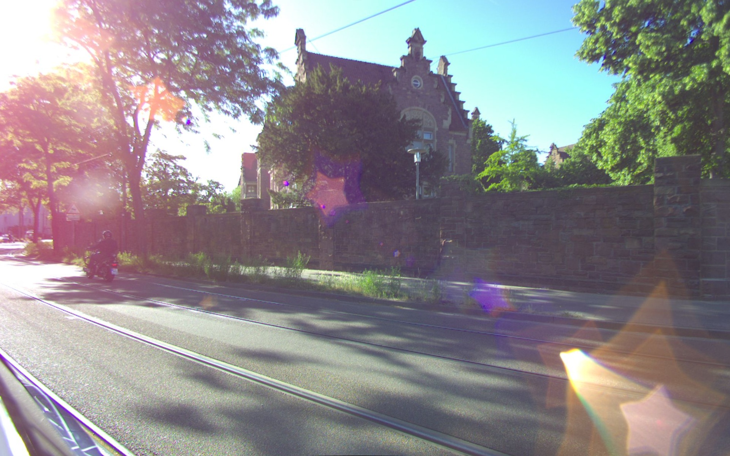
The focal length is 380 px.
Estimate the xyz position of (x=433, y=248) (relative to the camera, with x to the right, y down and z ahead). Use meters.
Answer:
(2.14, 0.60, 10.91)

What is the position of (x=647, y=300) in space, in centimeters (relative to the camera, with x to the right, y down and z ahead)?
(566, 140, 745)

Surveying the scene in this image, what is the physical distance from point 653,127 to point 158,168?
4596 cm

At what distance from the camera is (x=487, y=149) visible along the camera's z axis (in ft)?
205

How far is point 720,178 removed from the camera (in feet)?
23.6

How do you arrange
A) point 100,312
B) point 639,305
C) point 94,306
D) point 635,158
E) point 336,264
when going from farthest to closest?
point 635,158 → point 336,264 → point 94,306 → point 100,312 → point 639,305

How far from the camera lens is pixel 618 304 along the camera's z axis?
705cm

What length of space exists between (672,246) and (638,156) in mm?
8350

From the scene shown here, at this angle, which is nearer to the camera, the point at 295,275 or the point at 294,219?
the point at 295,275

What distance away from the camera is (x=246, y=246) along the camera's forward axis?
16.3 m

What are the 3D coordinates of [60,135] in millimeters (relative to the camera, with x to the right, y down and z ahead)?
(-17597, -5242, 22343)

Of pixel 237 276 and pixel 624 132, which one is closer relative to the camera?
pixel 237 276

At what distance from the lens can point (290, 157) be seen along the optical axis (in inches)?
751

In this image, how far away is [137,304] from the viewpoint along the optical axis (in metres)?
8.37

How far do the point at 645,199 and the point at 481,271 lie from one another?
3858 mm

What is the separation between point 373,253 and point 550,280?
5.24 m

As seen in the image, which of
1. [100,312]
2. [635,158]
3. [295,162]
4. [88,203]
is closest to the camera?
[100,312]

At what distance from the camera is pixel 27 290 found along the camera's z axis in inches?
415

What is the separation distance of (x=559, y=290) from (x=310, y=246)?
8.38m

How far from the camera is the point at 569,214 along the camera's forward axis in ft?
28.7

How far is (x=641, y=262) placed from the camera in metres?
7.91

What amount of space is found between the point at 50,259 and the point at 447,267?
80.6 feet

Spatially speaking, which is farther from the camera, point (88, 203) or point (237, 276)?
point (88, 203)
